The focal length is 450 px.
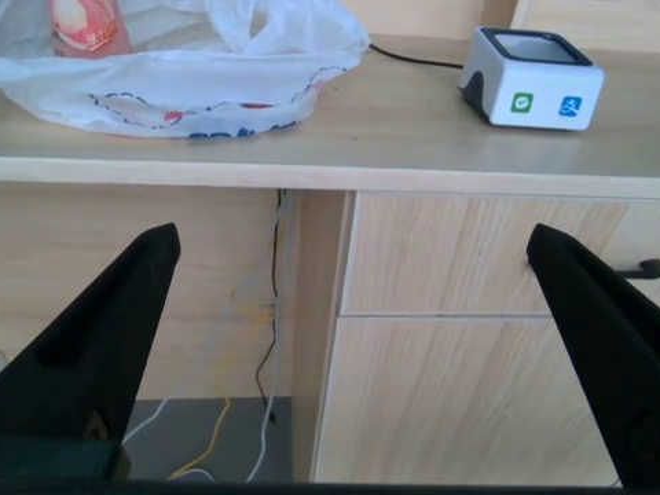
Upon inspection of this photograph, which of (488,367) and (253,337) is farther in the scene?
(253,337)

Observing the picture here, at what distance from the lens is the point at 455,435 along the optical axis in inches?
21.54

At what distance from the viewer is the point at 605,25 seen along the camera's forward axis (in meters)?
0.727

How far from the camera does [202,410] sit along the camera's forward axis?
45.16 inches

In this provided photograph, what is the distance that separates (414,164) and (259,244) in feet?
1.981

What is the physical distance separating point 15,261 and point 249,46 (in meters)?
0.777

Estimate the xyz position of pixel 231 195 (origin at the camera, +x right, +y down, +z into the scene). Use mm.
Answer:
(-180, -94, 843)

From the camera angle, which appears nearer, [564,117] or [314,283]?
[564,117]

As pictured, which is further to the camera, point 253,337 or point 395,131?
point 253,337

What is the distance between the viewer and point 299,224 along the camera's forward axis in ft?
2.768

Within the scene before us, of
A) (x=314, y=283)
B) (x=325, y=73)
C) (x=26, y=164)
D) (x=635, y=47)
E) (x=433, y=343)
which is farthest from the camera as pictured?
(x=635, y=47)

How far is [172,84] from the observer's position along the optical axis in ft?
1.062

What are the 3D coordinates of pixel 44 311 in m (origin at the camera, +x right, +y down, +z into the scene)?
(-0.634, 0.143, 0.996)

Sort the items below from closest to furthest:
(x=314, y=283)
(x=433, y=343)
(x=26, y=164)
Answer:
(x=26, y=164) < (x=433, y=343) < (x=314, y=283)

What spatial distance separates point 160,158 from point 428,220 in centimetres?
20.2

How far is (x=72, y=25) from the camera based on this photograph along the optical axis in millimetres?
374

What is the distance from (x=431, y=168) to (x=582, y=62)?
0.196 metres

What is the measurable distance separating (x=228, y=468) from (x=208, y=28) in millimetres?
974

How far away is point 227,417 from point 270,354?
21.5 centimetres

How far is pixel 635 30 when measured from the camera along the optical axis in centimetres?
73.4

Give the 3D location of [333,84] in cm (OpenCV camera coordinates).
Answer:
(0.5, -17.0, 47.9)

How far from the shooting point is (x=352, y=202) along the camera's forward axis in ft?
1.114

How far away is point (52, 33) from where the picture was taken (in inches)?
15.06
